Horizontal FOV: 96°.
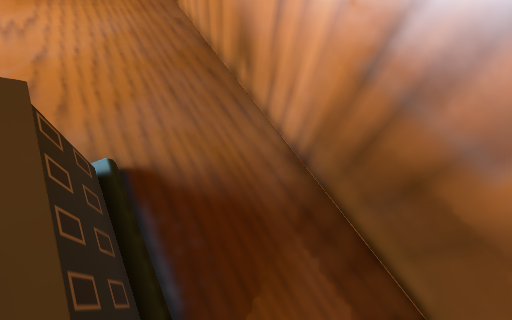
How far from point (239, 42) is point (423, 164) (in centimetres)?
10.2

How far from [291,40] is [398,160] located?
0.187 ft

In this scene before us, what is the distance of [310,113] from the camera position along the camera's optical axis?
0.095 metres

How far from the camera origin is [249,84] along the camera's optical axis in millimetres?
131

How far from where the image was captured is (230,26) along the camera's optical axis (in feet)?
0.405

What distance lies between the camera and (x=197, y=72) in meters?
0.140

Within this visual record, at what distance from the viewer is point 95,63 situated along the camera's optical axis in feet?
0.442

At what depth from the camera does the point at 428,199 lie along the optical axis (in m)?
0.065

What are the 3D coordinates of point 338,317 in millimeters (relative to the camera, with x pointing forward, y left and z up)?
(80, -29, -55)

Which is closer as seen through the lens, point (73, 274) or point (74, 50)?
point (73, 274)

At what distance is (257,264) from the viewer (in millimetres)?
87

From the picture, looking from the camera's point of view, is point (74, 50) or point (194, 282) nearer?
point (194, 282)

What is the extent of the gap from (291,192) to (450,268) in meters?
0.057

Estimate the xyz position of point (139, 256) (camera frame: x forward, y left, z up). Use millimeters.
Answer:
(77, 39, -32)

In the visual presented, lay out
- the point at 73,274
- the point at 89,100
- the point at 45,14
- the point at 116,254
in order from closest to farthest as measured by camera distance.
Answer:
the point at 73,274, the point at 116,254, the point at 89,100, the point at 45,14

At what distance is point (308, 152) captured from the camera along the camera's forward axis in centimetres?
10.7

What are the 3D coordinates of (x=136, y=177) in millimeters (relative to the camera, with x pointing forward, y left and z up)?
(100, 52, -8)

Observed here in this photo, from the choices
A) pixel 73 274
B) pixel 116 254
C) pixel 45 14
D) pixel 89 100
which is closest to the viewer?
pixel 73 274

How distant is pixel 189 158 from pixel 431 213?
9.3cm

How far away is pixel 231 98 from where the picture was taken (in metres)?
0.131

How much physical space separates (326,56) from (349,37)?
1.1 centimetres

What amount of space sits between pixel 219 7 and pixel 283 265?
0.132m

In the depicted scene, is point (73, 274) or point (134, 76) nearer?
point (73, 274)
